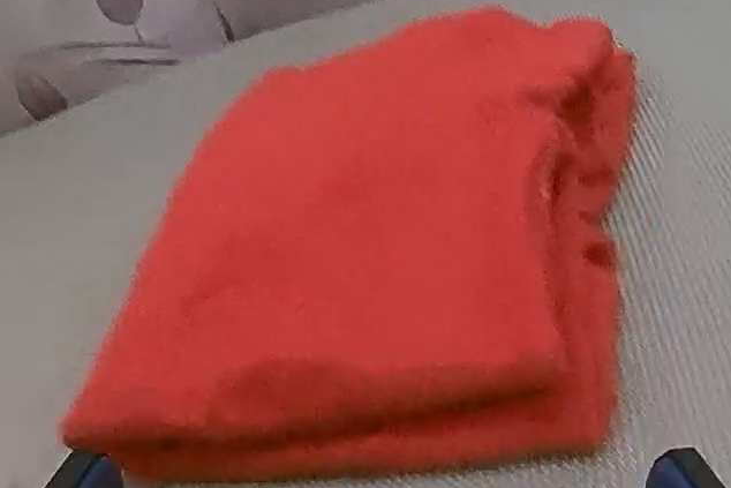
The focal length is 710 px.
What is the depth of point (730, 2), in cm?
37.5
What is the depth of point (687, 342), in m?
0.209
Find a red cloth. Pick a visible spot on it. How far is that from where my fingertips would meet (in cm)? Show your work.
Where the fingertips would meet: pixel (389, 446), depth: about 12.9 cm
Red cloth: pixel (377, 273), depth: about 21.8 cm
Forward = object depth - fingertip depth = 21.8 - 12.9 = 8.9 cm
Right of the fingertips: about -0.3 cm
Down from the fingertips: about -3.0 cm
Straight-line distance = sqrt(forward^2 + right^2 + down^2) = sqrt(8.9^2 + (-0.3)^2 + (-3.0)^2) = 9.4 cm
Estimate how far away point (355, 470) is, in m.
0.208
